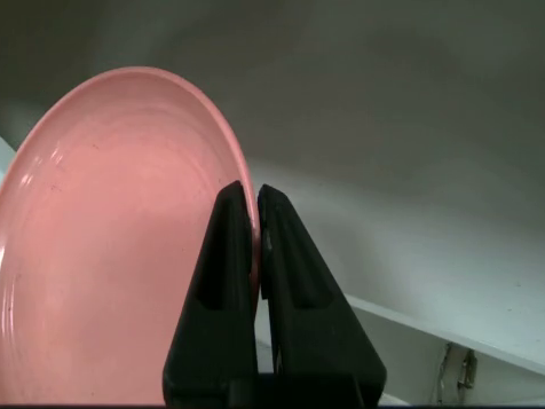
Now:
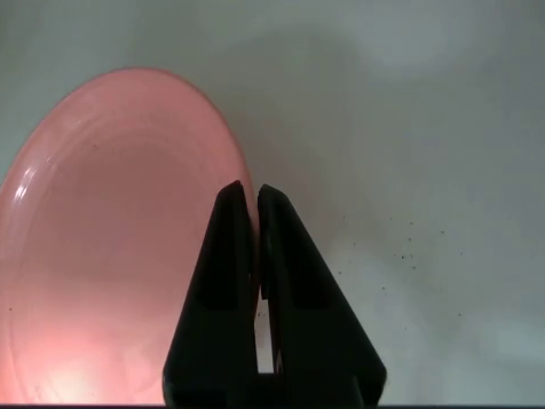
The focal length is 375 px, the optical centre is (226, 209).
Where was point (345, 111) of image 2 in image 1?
[399, 81]
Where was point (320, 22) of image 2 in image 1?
[396, 23]
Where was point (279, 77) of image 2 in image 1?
[364, 51]
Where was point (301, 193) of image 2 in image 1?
[363, 119]
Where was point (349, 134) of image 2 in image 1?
[398, 94]
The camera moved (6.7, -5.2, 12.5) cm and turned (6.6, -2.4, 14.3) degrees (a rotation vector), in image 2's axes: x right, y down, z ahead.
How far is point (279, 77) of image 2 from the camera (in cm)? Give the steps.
Same point in image 1: (364, 51)
Lens distortion: small
With the camera's turn undone = (364, 51) rotated by (-6.6, 2.4, -14.3) degrees = (338, 68)
Disparity in x = 338 − 279 = 59 px
Pixels from centre = 338 − 226 = 112 px
Depth = (focal length × move right − pixels from centre × move ahead) / disparity = (375 × 6.7 − 112 × 12.5) / 59 = (2512.5 − 1400) / 59 = 1112.5 / 59 = 18.9 cm
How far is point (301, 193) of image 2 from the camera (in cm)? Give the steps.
Same point in image 1: (363, 119)
Lens distortion: small
With the camera's turn undone = (363, 119) rotated by (-6.6, 2.4, -14.3) degrees = (356, 130)
Disparity in y = 130 − 193 = -63 px
Pixels from centre = 130 − 209 = -79 px
Depth = (focal length × move down − pixels from centre × move ahead) / disparity = (375 × (-5.2) − (-79) × 12.5) / (-63) = (-1950 − (-987.5)) / (-63) = -962.5 / (-63) = 15.3 cm
